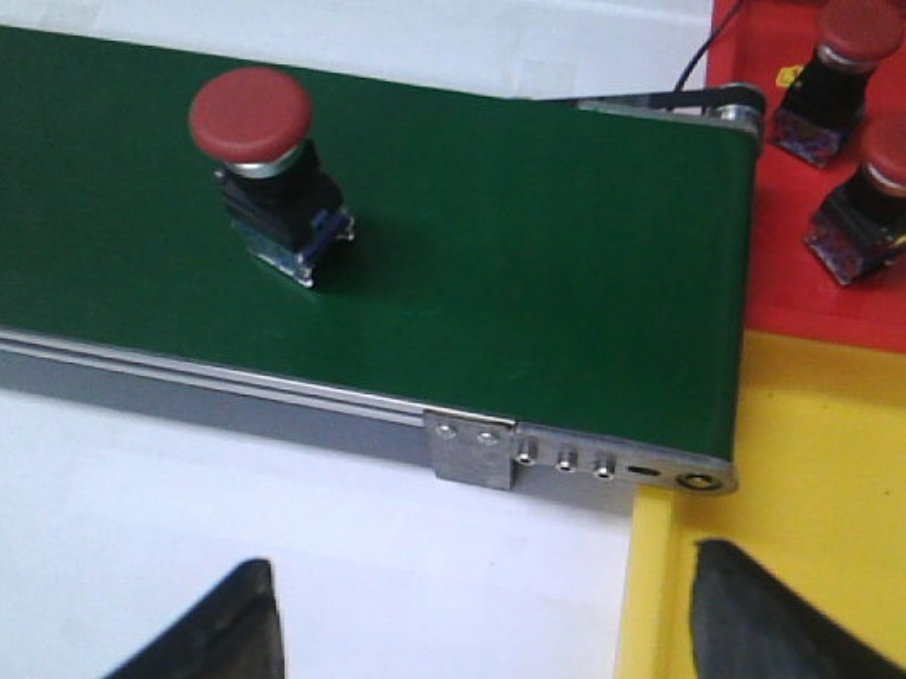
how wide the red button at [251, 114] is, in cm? To fit around the red button at [251, 114], the fingers should spread 4 cm.
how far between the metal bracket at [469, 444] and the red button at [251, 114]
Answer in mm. Measured point to point, the metal bracket at [469, 444] and the red button at [251, 114] are 137 mm apart.
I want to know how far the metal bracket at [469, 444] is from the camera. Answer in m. Relative to the camera, the metal bracket at [469, 444] sits at a depth of 0.31 m.
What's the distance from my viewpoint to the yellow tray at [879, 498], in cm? The estimated depth of the yellow tray at [879, 498] from the camera is 35 cm.
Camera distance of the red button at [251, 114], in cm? The red button at [251, 114] lies at roughly 26 cm from the camera.
